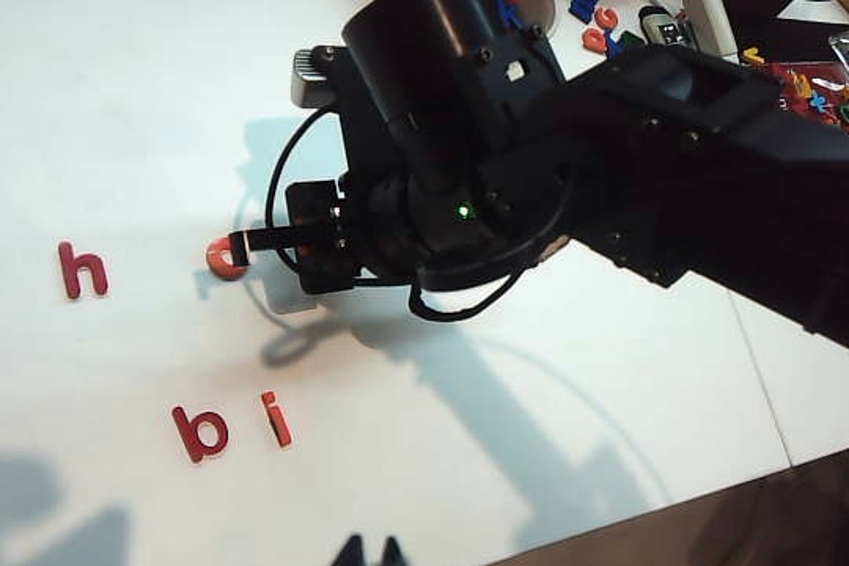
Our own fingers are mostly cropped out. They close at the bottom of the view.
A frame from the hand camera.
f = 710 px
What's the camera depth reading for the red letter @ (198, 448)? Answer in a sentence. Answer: The red letter @ (198, 448) sits about 38.9 centimeters away.
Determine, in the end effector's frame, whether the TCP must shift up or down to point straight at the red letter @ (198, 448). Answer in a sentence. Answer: To aim directly at the red letter @ (198, 448), the end effector must shift, in its own frame, down.
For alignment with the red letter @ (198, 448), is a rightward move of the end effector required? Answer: nope
